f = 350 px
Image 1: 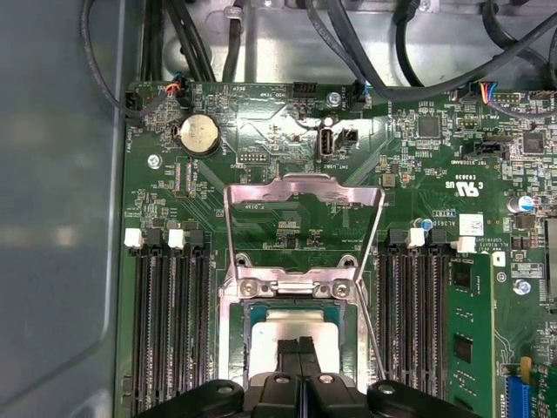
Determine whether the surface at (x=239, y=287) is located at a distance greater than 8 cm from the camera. Yes.
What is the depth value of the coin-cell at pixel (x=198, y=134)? It's 17.7 cm away.
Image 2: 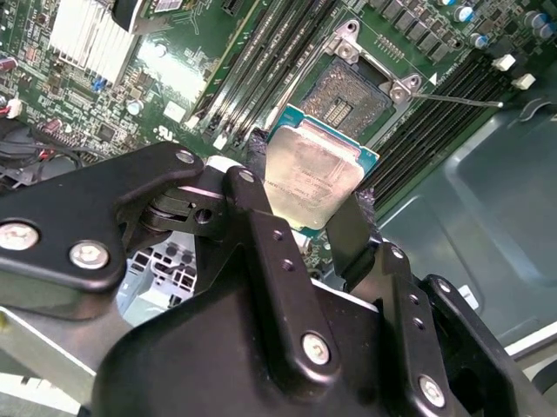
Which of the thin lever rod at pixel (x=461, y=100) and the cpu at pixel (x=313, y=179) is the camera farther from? The thin lever rod is deeper.
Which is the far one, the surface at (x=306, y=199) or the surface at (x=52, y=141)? The surface at (x=52, y=141), by depth.
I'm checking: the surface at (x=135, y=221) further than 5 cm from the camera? Yes.
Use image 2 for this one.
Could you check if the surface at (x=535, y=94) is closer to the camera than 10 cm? No.
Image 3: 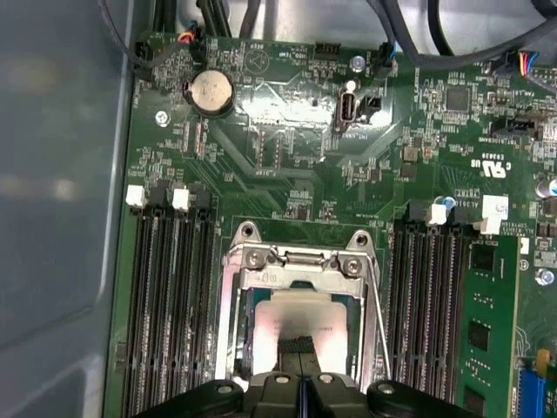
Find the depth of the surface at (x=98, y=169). Around 15.0 cm.
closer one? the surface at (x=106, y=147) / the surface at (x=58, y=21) The surface at (x=58, y=21) is nearer the lens.
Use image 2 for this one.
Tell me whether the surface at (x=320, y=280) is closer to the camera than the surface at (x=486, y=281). No.
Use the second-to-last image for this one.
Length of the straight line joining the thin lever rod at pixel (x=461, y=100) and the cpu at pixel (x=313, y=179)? Best guess: 15.4 cm.
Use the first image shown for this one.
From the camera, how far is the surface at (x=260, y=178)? Estimated at 18.2 cm.
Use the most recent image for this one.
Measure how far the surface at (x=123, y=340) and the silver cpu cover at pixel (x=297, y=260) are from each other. approx 9.2 cm
